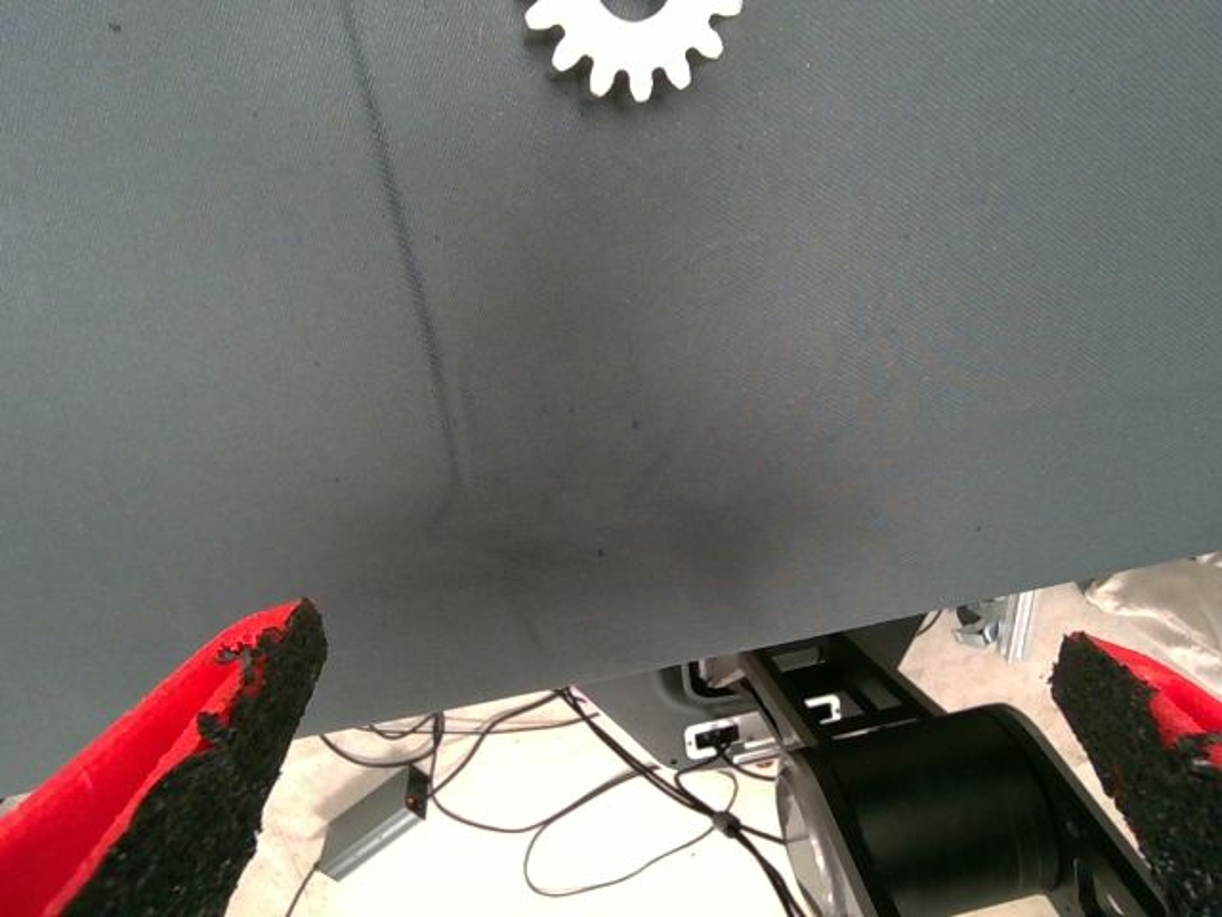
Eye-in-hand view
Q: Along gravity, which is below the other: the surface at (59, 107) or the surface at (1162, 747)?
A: surface at (59, 107)
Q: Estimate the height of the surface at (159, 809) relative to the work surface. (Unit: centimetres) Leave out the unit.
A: 12.0
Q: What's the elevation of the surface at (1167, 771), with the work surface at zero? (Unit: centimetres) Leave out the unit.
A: 12.6
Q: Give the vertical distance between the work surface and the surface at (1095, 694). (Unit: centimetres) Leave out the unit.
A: 11.2
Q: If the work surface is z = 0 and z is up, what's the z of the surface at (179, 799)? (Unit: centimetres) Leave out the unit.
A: 11.9
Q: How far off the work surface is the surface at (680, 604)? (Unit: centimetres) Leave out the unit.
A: 0.0
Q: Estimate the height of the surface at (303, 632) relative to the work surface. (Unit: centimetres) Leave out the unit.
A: 9.4
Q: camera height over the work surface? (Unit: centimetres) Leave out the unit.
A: 17.3
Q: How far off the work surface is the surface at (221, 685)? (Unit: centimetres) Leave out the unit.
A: 10.6
